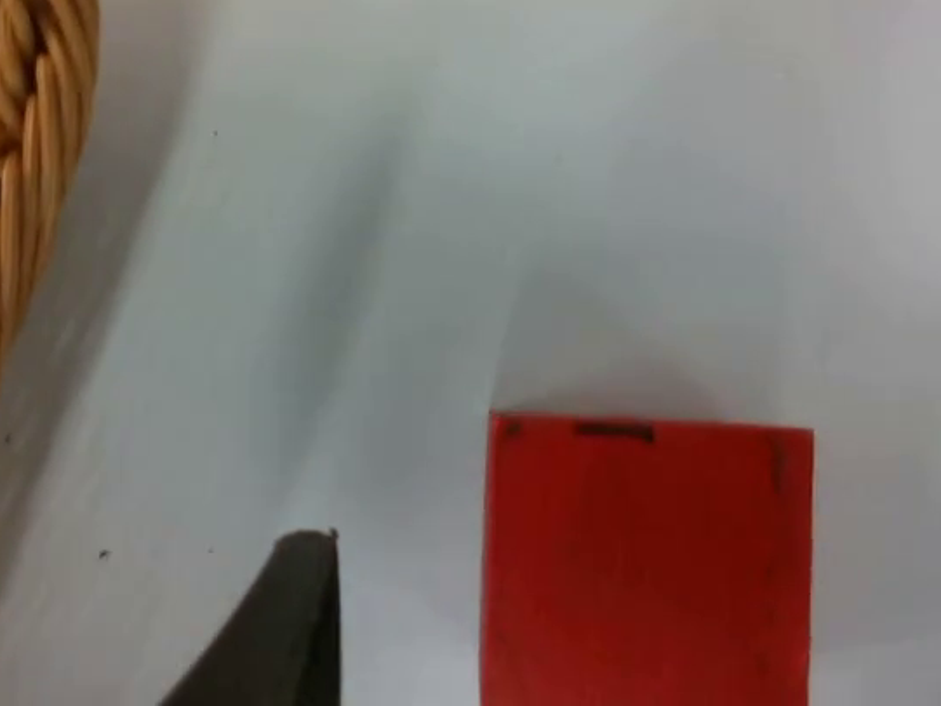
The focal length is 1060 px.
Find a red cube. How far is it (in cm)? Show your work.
Pixel: (646, 559)
Edges: (483, 558), (810, 564)
Size in the image = sqrt((810 - 483)^2 + (564 - 558)^2) = 327 px
Actual size: about 4.9 cm
Depth = focal length * actual size / size in the image = 1060 * 4.9 / 327 = 15.9 cm
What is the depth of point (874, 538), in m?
0.21
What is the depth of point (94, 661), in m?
0.22
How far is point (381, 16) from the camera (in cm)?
22.7
